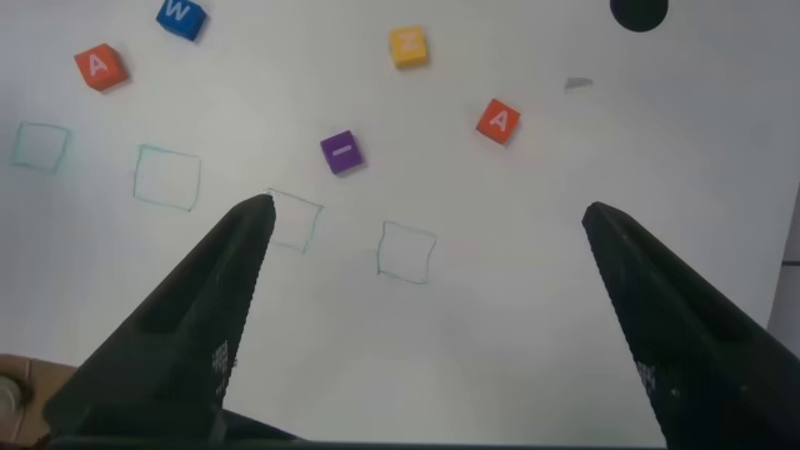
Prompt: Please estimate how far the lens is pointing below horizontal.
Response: About 86 degrees.

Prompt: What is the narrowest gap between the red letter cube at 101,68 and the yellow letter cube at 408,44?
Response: About 9.5 inches.

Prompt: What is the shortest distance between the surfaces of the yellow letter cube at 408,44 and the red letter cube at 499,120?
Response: About 2.8 inches.

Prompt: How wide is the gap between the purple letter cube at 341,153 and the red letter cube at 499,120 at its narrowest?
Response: About 4.4 inches.

